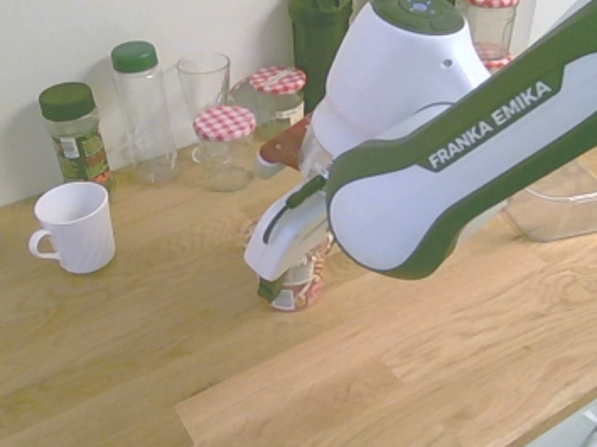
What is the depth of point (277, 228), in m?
0.559
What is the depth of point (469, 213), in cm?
39.3
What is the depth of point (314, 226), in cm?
60.6
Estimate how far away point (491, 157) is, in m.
0.369
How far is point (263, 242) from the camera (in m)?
0.575
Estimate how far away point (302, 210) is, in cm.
56.8
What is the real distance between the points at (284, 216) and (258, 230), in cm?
3.2
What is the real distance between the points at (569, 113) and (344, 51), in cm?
20.4
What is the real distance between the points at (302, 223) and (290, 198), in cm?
2.6
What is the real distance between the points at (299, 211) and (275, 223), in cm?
2.8
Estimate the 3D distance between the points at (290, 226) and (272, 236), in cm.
1.9
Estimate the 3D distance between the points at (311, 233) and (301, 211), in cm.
4.3
